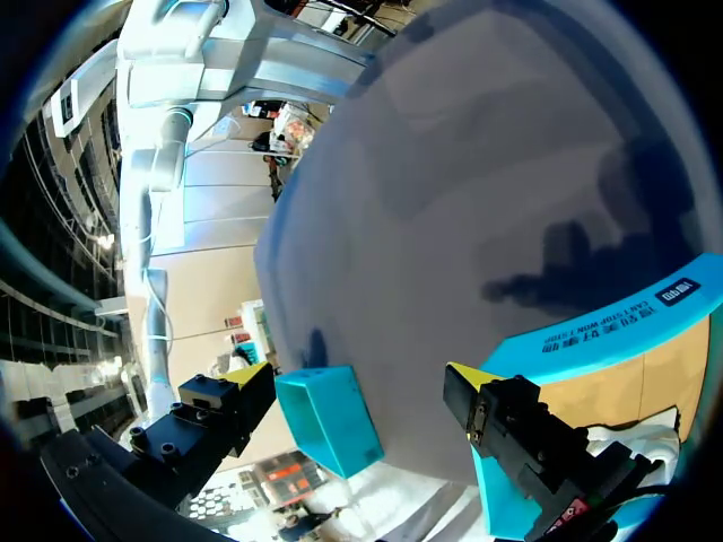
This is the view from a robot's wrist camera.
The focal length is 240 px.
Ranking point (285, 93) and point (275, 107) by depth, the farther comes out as point (275, 107).
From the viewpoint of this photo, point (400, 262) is 43.5 cm away.
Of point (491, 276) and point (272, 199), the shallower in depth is point (491, 276).
